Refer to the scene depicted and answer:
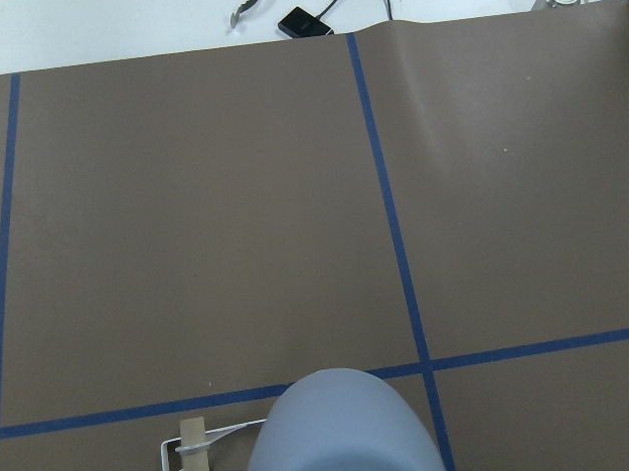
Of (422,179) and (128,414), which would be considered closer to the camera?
(128,414)

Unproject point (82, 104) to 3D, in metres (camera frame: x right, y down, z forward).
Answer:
(-0.266, -0.151, 0.535)

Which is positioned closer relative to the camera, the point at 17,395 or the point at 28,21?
the point at 17,395

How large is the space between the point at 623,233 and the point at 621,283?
5.4 cm

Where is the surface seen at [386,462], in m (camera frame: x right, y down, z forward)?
(0.023, 0.071, 0.145)

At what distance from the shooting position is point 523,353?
446mm

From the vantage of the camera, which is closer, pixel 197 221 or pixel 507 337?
pixel 507 337

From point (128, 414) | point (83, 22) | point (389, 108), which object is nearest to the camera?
point (128, 414)

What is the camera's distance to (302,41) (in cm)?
56.4

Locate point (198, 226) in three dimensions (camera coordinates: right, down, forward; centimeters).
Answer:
(-12.1, -0.9, 48.7)

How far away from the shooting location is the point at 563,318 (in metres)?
0.46

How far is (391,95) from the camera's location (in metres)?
0.54

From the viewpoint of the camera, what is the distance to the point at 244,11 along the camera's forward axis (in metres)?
0.71

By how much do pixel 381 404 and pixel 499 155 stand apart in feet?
1.36

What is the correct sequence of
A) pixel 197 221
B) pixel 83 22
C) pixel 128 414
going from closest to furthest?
pixel 128 414, pixel 197 221, pixel 83 22

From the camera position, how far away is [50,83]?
1.787ft

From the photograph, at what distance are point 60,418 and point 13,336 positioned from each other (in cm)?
9.4

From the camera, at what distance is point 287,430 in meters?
0.16

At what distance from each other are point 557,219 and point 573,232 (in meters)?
0.02

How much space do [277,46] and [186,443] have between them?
1.499 feet

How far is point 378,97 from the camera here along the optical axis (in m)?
0.54

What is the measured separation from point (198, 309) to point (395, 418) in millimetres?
325

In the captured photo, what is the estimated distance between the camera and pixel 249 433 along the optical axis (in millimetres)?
421
